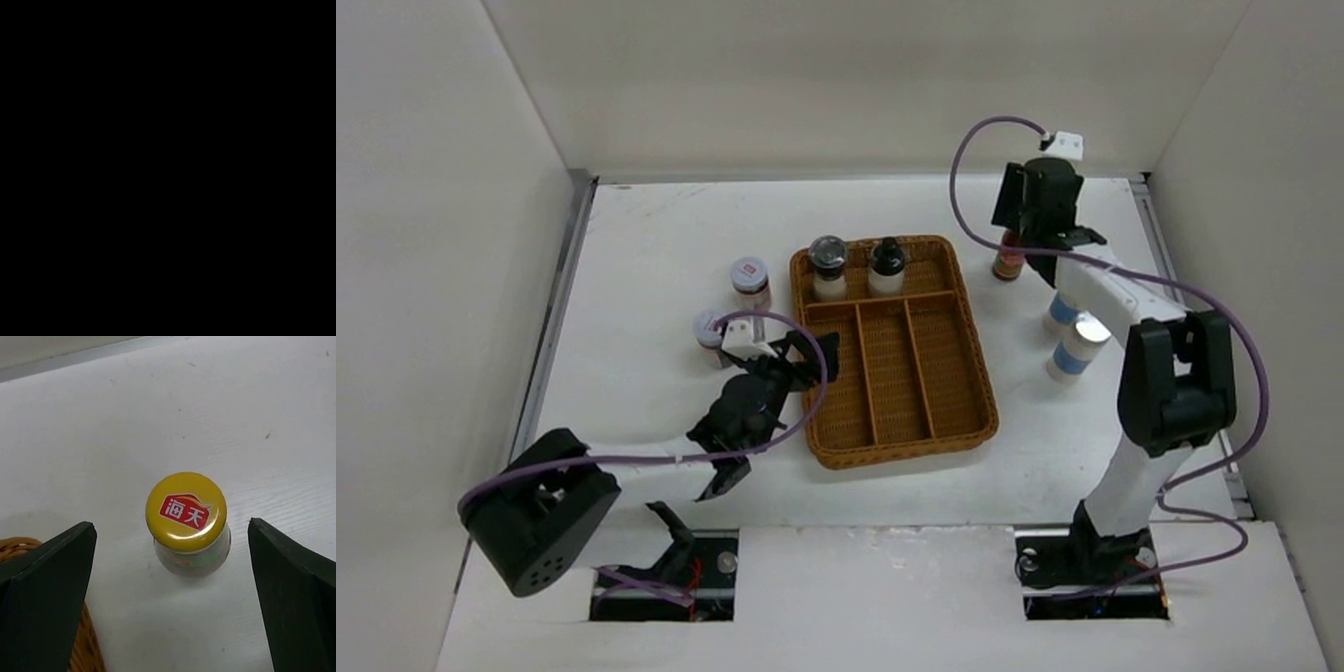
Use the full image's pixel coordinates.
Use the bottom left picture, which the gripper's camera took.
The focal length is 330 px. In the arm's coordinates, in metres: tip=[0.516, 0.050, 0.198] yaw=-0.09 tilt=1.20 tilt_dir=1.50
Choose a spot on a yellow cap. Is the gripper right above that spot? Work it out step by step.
Yellow cap: at (187, 513)
Spot straight below the gripper: (171, 528)
Offset right in the picture ≈ 0.008 m
Offset up in the picture ≈ 0.003 m
Picture right, in the arm's axes = (cos(yaw), sin(yaw)) = (cos(-0.09), sin(-0.09)) = (0.996, -0.090)
Picture up, in the arm's axes = (-sin(yaw), cos(yaw)) = (0.090, 0.996)
Move = offset right · picture right + offset up · picture up = 0.008 · (0.996, -0.090) + 0.003 · (0.090, 0.996) = (0.008, 0.002) m
New position = tip + move = (0.516, 0.050) + (0.008, 0.002) = (0.524, 0.052) m
Distance to move = √(0.008² + 0.002²) = 0.008 m
Lined up (within 0.02 m)? 0.008 < 0.02, so yes
